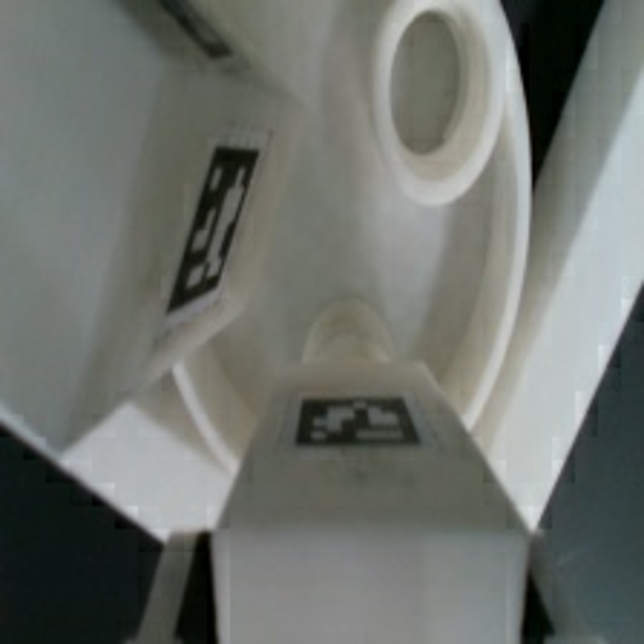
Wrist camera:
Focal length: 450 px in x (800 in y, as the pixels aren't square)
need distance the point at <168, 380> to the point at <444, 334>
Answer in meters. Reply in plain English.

Estimated: 0.088 m.

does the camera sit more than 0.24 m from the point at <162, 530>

nope

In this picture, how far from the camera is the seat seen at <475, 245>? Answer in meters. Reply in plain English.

Roughly 0.139 m.

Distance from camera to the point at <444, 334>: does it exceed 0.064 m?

yep

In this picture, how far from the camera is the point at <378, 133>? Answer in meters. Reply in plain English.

0.121 m.

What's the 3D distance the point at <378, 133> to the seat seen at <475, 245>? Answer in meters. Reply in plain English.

Approximately 0.039 m.

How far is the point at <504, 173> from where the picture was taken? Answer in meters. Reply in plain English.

It's roughly 0.127 m from the lens.

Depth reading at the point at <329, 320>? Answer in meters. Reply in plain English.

It's roughly 0.146 m from the lens.

